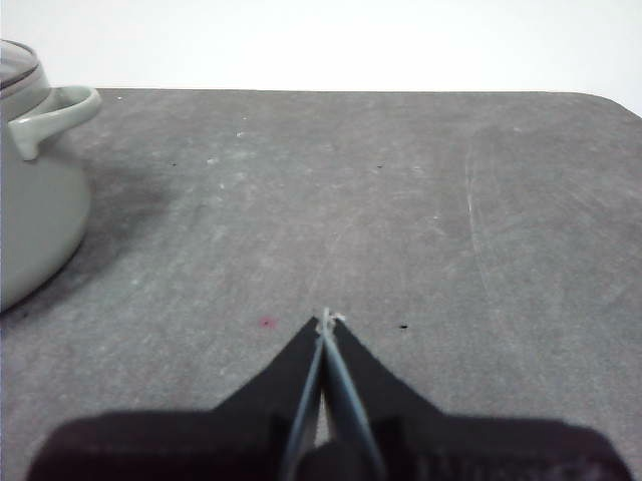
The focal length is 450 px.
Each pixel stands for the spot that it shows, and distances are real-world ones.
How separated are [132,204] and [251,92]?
0.363 metres

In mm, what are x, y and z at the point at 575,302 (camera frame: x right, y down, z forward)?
(167, 43, 309)

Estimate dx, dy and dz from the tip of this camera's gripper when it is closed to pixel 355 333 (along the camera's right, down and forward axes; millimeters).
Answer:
(17, 34, 151)

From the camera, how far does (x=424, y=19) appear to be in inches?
25.84

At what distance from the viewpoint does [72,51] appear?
0.693 m

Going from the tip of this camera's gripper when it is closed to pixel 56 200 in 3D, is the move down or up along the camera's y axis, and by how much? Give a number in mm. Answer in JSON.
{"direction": "up", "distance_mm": 51}

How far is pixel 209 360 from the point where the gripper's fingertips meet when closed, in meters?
0.156

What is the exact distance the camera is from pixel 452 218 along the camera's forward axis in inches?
15.74

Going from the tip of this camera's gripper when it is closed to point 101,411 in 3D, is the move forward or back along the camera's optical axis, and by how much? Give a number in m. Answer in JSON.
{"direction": "forward", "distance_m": 0.103}

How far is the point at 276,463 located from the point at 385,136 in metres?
0.529

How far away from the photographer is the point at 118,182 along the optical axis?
17.74 inches

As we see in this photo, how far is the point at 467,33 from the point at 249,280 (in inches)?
21.27

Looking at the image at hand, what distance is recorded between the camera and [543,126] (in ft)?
1.931

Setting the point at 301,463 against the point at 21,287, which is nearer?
the point at 301,463

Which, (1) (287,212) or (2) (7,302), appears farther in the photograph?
(1) (287,212)

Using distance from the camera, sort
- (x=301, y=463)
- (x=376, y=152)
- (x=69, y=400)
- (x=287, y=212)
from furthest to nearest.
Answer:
(x=376, y=152) > (x=287, y=212) > (x=69, y=400) > (x=301, y=463)

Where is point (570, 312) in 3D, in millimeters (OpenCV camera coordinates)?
(159, 48, 301)

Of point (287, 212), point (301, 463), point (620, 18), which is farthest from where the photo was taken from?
point (620, 18)

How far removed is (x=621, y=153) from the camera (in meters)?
0.516

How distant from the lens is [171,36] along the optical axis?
2.227ft

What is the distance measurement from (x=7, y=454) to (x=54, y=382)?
0.043 metres

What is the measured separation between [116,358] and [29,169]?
124 millimetres

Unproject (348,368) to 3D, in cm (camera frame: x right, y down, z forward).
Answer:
(0.4, 2.7, 9.5)

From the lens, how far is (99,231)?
0.378 metres

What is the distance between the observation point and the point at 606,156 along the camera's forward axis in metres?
0.510

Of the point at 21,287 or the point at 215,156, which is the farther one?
the point at 215,156

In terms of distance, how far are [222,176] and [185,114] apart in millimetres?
208
